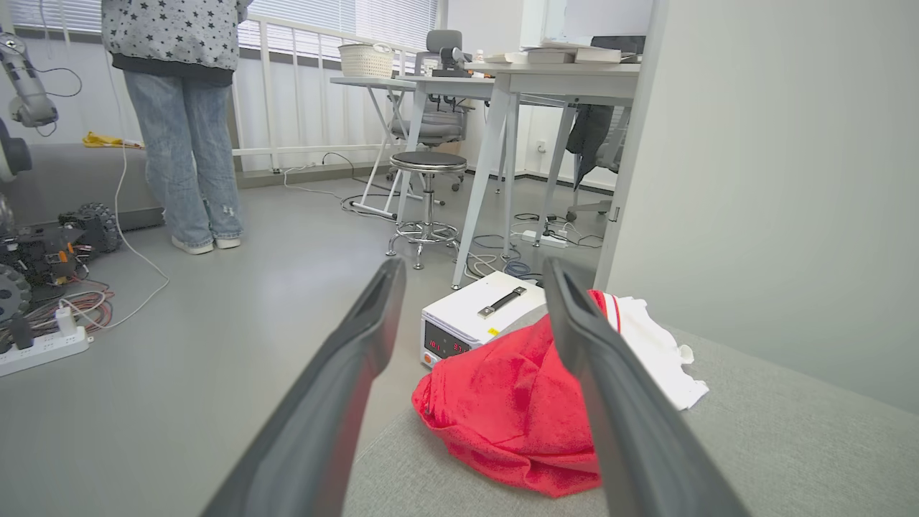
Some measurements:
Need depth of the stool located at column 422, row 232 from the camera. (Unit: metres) approx. 1.560m
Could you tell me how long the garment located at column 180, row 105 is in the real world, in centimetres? approx. 64.0cm
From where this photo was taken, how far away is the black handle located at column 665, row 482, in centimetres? approx. 4.9cm
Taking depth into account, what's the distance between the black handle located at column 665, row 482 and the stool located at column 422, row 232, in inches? approx. 60.1in
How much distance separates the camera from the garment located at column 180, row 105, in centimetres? approx. 121.8cm
